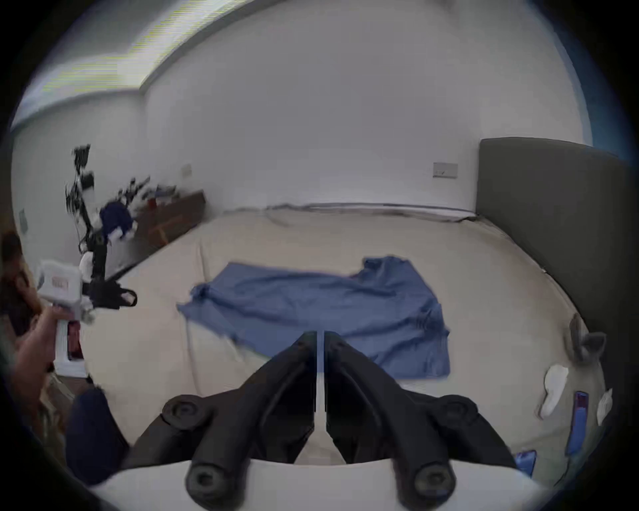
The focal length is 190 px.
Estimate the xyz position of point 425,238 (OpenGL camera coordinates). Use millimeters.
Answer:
(463, 77, -742)

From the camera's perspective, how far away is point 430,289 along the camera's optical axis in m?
0.455

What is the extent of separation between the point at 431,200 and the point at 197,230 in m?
1.644

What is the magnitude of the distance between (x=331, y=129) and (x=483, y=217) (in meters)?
1.117

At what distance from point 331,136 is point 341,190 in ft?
1.230

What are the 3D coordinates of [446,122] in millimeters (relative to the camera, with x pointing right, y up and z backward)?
(793, 831, -805)

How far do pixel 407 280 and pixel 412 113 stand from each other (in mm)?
1057

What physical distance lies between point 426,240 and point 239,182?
1.407m

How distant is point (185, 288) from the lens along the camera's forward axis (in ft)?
1.794

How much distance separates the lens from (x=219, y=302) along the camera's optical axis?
0.476 m

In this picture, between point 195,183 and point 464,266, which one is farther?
point 195,183

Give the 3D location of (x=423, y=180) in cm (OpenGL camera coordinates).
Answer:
(67.5, 49.2, -104.7)

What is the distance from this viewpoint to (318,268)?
0.607 m

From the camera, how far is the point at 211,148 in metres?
1.296

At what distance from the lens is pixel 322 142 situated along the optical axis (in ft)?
3.615

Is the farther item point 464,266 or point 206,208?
point 206,208

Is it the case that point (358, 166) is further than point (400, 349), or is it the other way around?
point (358, 166)

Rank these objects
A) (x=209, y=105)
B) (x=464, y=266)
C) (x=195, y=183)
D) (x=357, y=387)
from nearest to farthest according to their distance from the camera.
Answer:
(x=357, y=387) → (x=464, y=266) → (x=209, y=105) → (x=195, y=183)

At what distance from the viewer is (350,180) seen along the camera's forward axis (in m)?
1.183

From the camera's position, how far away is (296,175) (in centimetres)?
125.8

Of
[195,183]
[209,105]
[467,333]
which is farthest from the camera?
[195,183]

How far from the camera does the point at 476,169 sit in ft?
2.890

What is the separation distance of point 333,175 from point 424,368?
1.191 m
